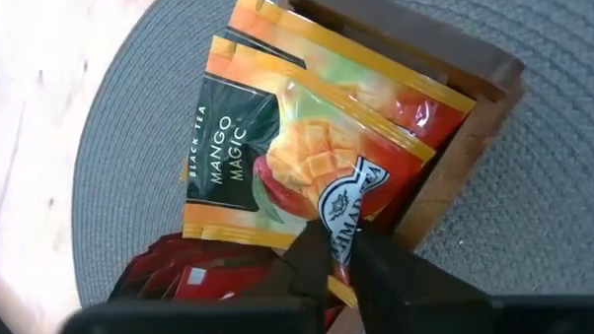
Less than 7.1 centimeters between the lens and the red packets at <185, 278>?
No
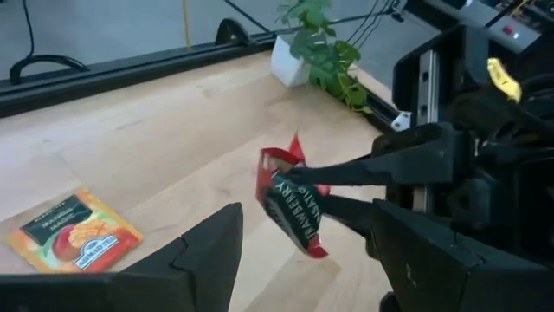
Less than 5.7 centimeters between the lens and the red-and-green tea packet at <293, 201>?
No
